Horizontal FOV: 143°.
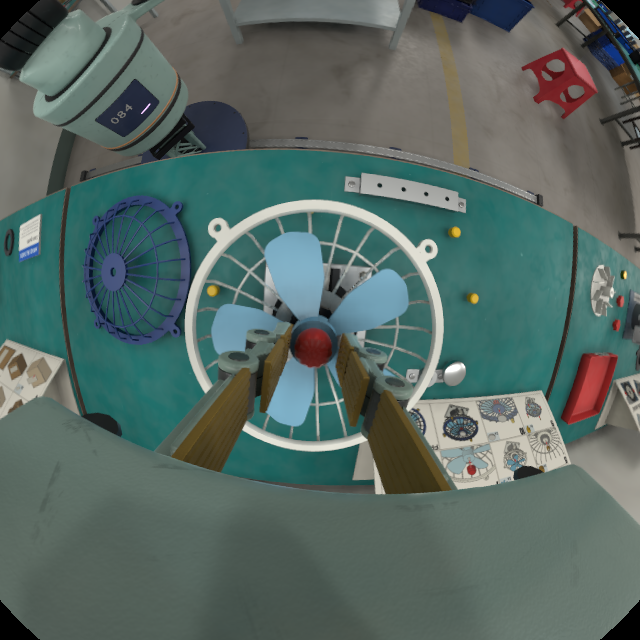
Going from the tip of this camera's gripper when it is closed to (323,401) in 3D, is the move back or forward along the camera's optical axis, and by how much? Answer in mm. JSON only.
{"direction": "forward", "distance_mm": 204}

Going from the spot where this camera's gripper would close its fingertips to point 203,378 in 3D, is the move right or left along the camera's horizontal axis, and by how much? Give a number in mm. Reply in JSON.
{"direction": "left", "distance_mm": 116}

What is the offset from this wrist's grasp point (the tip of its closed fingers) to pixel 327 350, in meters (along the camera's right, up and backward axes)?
(0.011, 0.003, -0.008)

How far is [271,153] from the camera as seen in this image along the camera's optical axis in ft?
1.056

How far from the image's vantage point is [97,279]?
0.353 m

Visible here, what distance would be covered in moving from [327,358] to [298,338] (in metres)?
0.029

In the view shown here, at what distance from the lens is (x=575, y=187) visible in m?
0.996

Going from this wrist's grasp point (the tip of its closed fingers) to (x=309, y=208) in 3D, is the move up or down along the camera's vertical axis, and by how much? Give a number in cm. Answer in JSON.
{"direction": "up", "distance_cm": 12.5}

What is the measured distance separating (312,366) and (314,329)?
32 mm

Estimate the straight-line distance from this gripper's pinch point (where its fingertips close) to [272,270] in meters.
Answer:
0.086

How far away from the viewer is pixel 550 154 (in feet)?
3.144

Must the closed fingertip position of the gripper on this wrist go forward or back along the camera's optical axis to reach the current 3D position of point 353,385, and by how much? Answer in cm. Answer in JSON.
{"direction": "back", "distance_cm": 5.2}

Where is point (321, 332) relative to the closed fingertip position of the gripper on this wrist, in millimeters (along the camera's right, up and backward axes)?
(6, 17, -17)

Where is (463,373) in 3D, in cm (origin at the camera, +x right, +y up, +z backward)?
(24.2, -9.0, -37.9)

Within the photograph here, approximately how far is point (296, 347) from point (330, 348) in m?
0.028

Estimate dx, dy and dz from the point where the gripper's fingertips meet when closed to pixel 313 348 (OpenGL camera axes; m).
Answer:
(-0.001, 0.005, -0.005)

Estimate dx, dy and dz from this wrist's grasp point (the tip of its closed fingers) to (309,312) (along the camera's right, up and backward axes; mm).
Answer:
(-5, 35, -44)

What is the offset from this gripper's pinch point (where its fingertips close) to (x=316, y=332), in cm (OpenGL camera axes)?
(0.2, 1.7, -1.0)

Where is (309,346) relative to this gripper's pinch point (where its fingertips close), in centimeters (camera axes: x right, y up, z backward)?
(-0.4, 0.6, -0.5)

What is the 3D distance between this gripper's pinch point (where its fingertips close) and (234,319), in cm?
9.7
